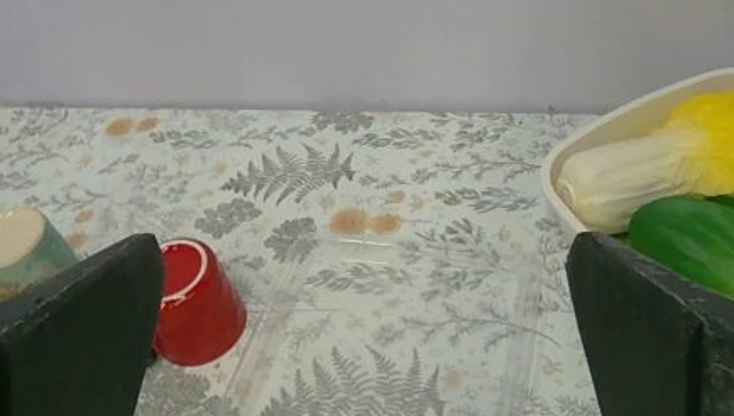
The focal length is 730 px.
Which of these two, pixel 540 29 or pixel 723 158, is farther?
pixel 540 29

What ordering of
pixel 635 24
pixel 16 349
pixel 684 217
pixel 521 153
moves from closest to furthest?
pixel 16 349 → pixel 684 217 → pixel 635 24 → pixel 521 153

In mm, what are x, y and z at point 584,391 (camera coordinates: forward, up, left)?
(591, -145, -173)

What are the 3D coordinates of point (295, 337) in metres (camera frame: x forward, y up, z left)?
(0.678, -0.117, 0.065)

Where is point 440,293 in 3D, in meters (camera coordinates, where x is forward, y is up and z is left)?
(0.681, -0.077, -0.068)

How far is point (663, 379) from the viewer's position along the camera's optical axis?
0.344ft

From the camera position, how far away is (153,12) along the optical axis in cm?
86.0

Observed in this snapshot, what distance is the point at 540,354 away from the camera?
0.62 m

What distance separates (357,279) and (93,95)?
51.7 centimetres

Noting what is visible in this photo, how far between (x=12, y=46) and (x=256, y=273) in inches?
20.09

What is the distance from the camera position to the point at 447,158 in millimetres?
805

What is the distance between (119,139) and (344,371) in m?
0.48

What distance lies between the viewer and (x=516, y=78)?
2.650ft

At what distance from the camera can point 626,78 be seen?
2.537 ft

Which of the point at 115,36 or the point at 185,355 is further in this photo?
the point at 115,36

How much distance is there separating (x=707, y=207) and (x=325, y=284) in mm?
346

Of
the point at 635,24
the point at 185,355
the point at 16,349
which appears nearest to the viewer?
the point at 16,349

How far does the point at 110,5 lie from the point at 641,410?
88.0cm

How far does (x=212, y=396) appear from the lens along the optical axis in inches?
25.65

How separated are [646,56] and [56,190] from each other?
699 mm

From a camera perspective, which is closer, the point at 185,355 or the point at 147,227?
the point at 185,355

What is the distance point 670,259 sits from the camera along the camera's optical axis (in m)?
0.57

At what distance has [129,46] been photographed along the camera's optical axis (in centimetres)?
91.1
